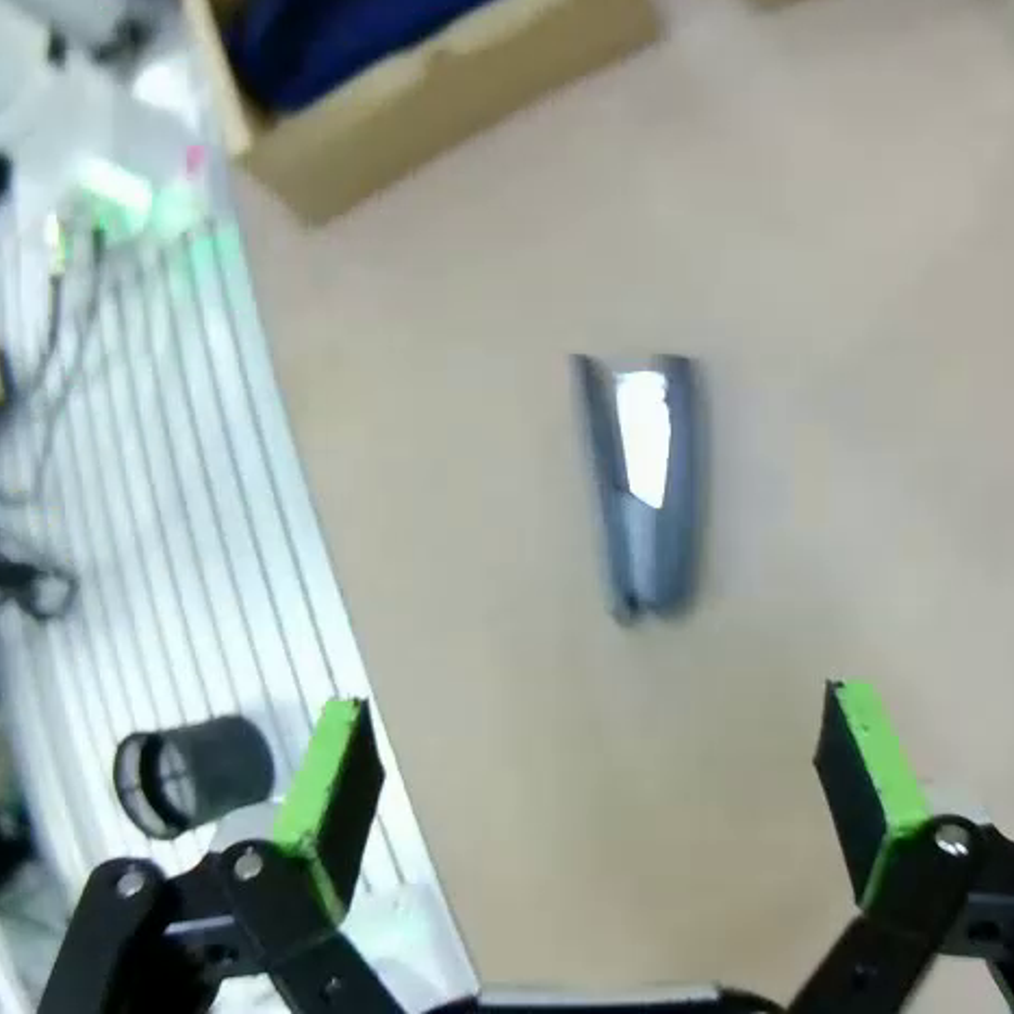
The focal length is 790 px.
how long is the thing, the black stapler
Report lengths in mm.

111 millimeters.

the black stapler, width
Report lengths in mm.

46 millimeters.

